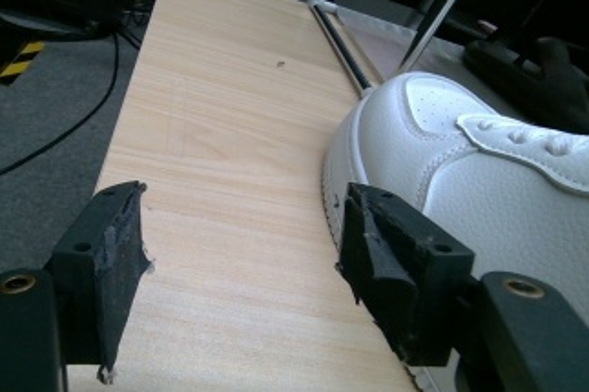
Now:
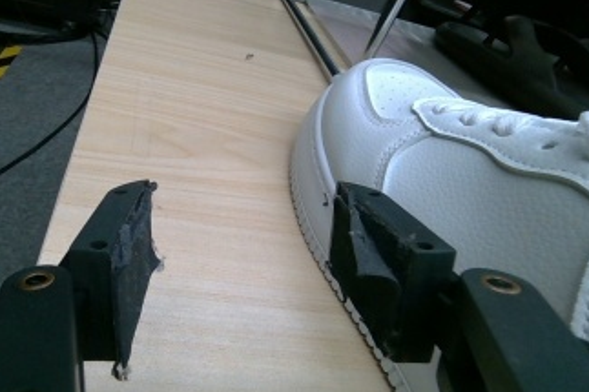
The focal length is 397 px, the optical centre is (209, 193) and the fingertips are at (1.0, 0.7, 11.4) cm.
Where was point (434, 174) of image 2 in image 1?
[482, 190]
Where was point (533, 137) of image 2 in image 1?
out of view
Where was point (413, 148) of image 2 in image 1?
[458, 163]
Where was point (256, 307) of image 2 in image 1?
[288, 313]
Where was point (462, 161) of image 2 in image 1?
[512, 178]
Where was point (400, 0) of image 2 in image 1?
[440, 17]
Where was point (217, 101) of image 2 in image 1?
[250, 106]
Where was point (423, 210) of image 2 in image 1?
[470, 226]
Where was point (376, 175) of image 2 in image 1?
[419, 189]
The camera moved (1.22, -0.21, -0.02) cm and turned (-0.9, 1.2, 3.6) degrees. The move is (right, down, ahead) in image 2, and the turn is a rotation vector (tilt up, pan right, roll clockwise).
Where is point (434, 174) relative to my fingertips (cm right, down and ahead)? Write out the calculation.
Match in image 1: (482, 190)
Lens distortion: small
Corrected for the turn = (482, 190) rotated by (0.9, -1.2, -3.6) degrees = (469, 167)
Disparity in x = 469 - 434 = 35 px
Pixels from centre = 469 - 209 = 260 px
Depth = (focal length × move right - pixels from centre × move ahead) / disparity = (397 × 1.22 - 260 × (-0.02)) / 35 = (484.34 - (-5.2)) / 35 = 489.54 / 35 = 14.0 cm
Right of the camera = (x - centre x) × depth / focal length = (434 - 209) × 14.0 / 397 = 7.9 cm
Down from the camera = (y - centre y) × depth / focal length = (174 - 193) × 14.0 / 397 = -0.7 cm
From the fingertips = (right, down, depth) - fingertips = (7.9, -0.7, 14.0) - (1.0, 0.7, 11.4) = (6.9, -1.4, 2.6) cm
Would closing now pinch that exact spot? no
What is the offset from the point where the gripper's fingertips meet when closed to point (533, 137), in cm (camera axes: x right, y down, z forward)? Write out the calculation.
Match in image 1: out of view, so can't triangulate
Estimated depth ≈ 10.6 cm
Right of the camera = (x - centre x) × depth / focal length = (533 - 209) × 10.6 / 397 = 8.7 cm
Down from the camera = (y - centre y) × depth / focal length = (137 - 193) × 10.6 / 397 = -1.5 cm
From the fingertips = (right, down, depth) - fingertips = (8.7, -1.5, 10.6) - (1.0, 0.7, 11.4) = (7.7, -2.2, -0.8) cm
Would closing now pinch that exact spot? no
